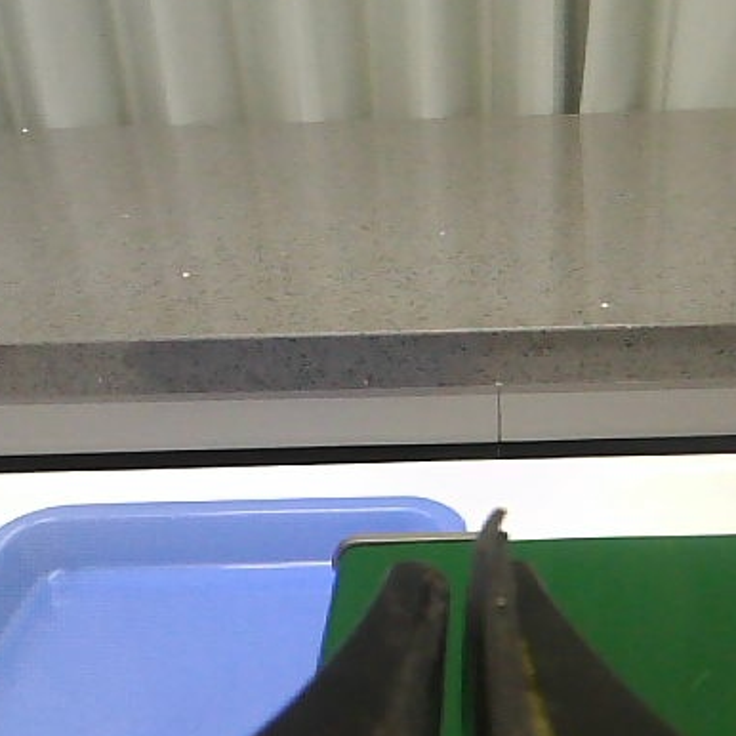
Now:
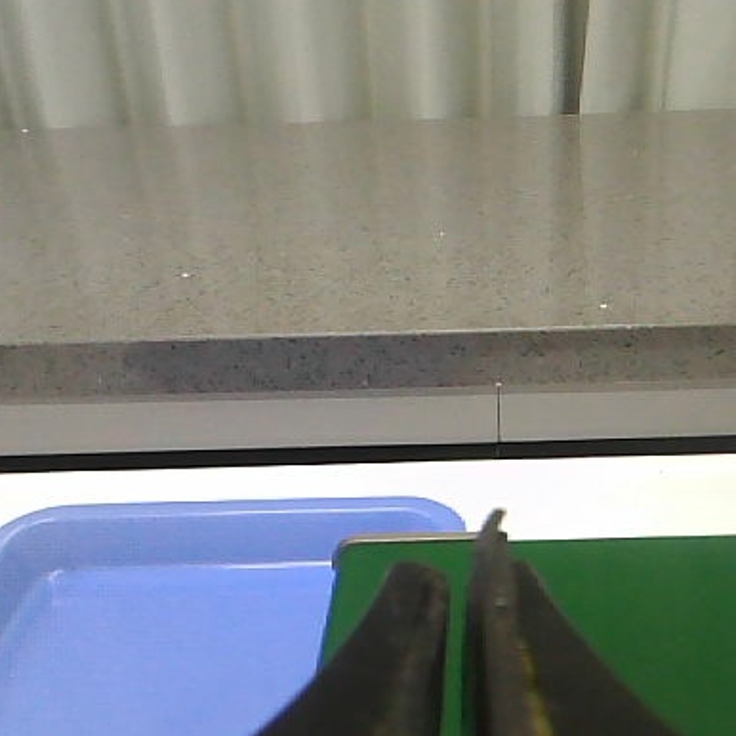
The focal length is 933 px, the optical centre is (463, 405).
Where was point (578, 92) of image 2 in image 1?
[579, 91]
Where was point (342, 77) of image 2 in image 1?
[342, 76]
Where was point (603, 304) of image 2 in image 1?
[604, 303]
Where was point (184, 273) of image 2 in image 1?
[184, 273]
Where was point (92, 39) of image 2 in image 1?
[93, 38]
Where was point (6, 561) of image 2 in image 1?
[6, 561]
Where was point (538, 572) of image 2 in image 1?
[538, 573]
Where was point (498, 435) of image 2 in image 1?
[499, 435]
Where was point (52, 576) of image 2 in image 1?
[51, 577]
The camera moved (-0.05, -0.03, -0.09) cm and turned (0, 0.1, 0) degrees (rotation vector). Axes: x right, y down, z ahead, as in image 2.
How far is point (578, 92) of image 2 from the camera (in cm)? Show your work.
Match in image 1: (579, 91)
Lens distortion: small
Without the rotation = (579, 91) rotated by (0, -0.1, 0) degrees = (577, 91)
Shift in x = 577 - 578 = -1 px, too small to triangulate
Depth ≈ 112.3 cm
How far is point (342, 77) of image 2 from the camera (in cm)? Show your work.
Match in image 1: (342, 76)
Lens distortion: small
Without the rotation = (342, 76) rotated by (0, -0.1, 0) degrees = (340, 76)
Shift in x = 340 - 342 = -2 px, too small to triangulate
Depth ≈ 112.5 cm
